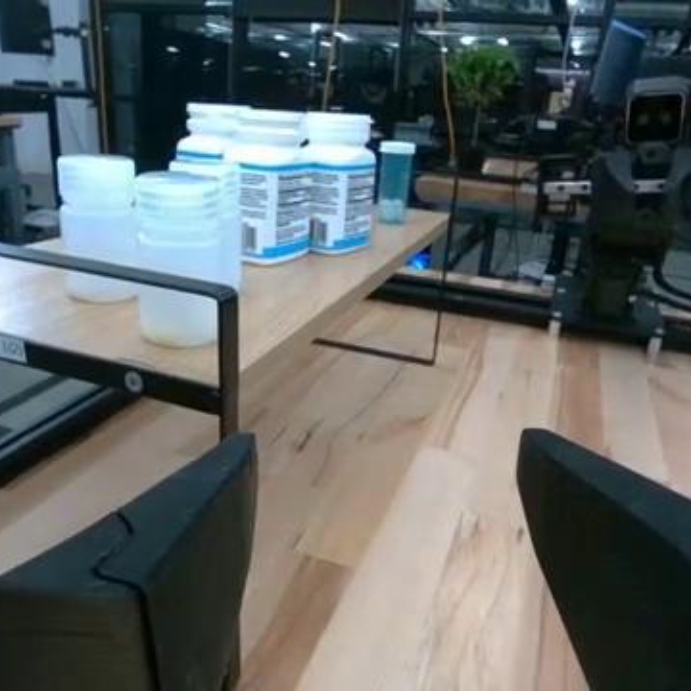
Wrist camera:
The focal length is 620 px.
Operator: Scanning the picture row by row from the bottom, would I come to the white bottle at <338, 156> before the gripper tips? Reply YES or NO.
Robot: NO
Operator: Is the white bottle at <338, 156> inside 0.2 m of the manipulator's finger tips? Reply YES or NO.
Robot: NO
